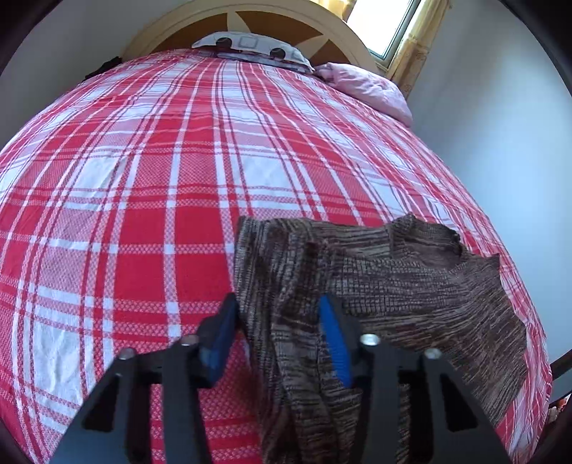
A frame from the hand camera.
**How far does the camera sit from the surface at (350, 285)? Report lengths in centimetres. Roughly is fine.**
About 13 cm

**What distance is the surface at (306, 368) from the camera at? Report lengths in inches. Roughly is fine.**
About 4 in

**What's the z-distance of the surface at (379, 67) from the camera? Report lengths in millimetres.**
About 1096 mm

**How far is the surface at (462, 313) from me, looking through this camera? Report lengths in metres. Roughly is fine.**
About 0.16 m

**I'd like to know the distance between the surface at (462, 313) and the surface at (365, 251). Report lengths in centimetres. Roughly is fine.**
About 13 cm

